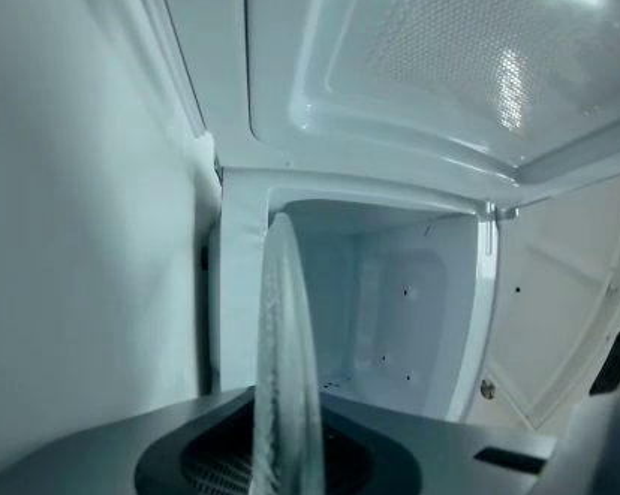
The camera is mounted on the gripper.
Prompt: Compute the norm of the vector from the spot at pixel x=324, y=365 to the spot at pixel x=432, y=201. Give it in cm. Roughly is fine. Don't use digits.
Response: thirty-six centimetres

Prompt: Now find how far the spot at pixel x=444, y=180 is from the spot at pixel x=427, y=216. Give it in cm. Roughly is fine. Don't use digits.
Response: nine centimetres

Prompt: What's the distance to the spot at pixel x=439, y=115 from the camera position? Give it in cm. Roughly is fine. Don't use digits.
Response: nine centimetres

